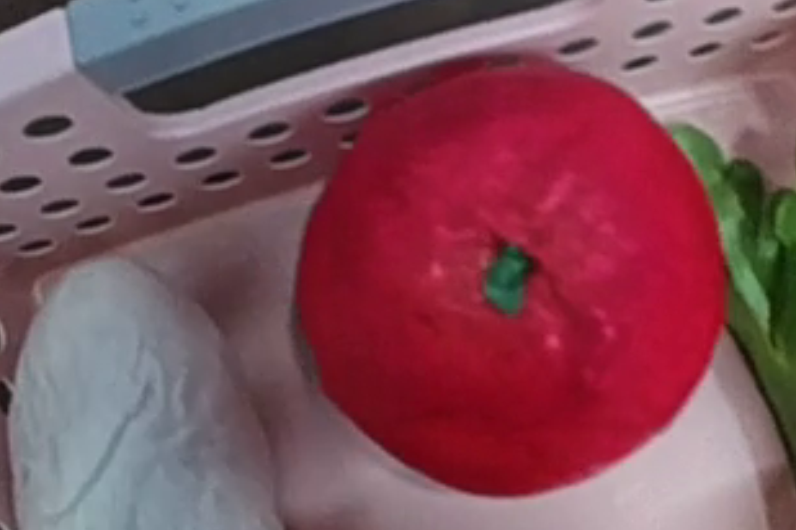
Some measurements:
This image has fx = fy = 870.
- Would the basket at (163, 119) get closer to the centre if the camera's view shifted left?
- yes
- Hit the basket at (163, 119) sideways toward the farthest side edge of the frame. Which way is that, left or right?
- right
